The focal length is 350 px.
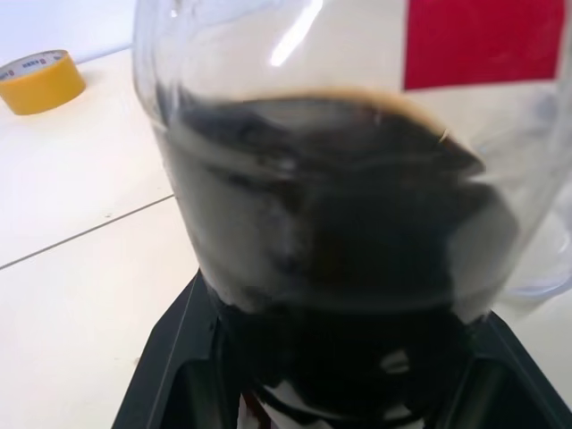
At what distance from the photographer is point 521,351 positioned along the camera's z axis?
0.068 metres

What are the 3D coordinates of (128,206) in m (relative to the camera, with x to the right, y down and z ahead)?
(-0.103, -0.007, 0.232)

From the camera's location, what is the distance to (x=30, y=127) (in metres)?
0.363

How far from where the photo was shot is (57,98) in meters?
0.386

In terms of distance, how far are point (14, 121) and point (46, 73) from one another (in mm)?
66

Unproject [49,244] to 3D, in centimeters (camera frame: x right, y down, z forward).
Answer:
(-14.8, 1.7, 22.0)

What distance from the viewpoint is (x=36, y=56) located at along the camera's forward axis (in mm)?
412

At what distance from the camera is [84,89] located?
16.27 inches

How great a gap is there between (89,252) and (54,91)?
0.887ft

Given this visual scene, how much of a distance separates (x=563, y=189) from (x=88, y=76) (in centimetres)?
49.9

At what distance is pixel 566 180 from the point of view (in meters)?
0.167

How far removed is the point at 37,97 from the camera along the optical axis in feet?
1.231

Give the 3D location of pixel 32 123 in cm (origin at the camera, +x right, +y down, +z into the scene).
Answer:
(-26.8, -10.0, 37.0)

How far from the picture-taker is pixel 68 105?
38.7 cm

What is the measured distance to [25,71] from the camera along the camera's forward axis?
0.384 metres
